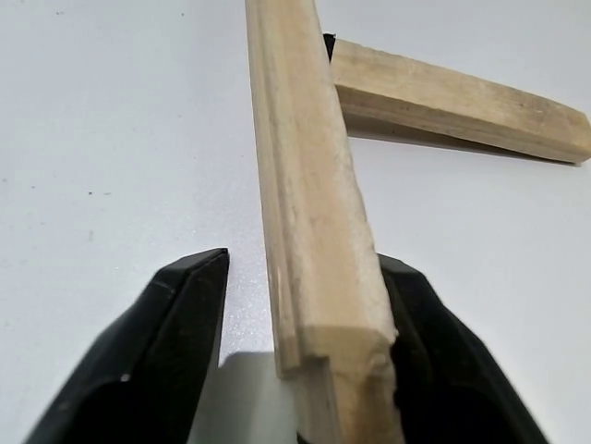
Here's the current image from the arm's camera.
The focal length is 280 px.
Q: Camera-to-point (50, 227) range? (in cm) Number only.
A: 9.3
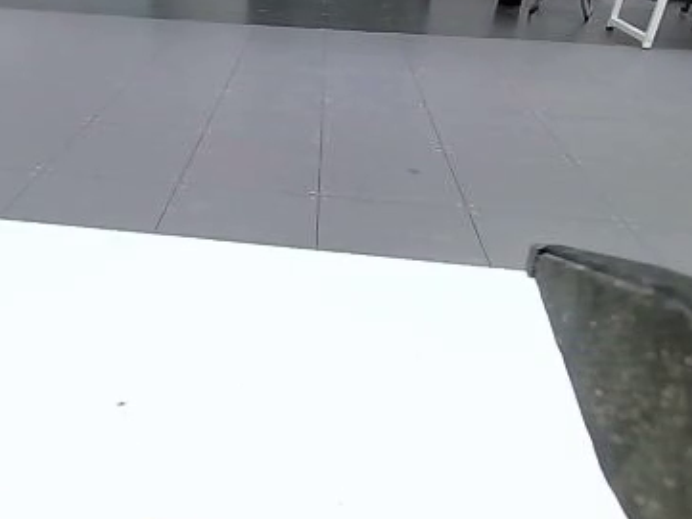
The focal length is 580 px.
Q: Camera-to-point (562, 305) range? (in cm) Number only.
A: 9.3
